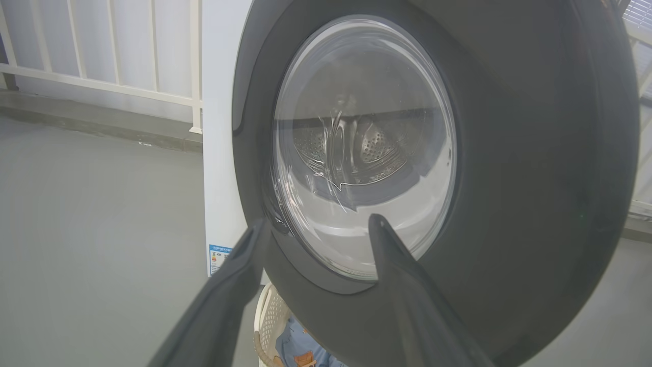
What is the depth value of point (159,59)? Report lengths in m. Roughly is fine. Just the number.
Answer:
1.15
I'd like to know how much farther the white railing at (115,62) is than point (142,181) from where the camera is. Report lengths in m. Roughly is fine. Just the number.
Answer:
0.15
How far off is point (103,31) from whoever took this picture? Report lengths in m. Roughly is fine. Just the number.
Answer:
1.07
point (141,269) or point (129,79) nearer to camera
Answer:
point (141,269)
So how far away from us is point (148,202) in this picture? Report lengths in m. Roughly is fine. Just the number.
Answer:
0.89
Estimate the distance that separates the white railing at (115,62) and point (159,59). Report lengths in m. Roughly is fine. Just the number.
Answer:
0.21
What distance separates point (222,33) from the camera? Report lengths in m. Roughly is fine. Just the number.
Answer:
0.39
